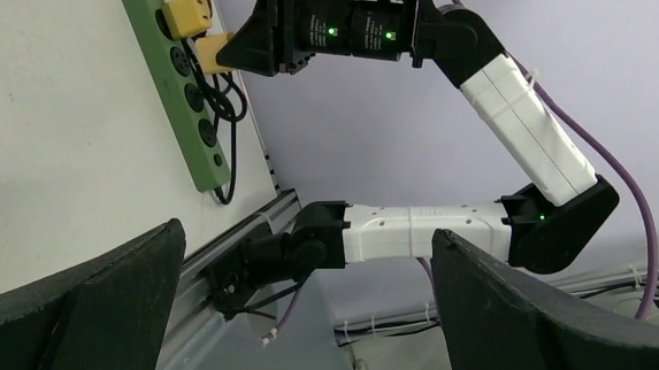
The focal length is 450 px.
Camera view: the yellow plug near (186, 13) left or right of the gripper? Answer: left
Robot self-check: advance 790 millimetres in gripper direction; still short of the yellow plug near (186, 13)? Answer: no
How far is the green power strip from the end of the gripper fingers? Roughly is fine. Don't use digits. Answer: four hundred thirty-one millimetres
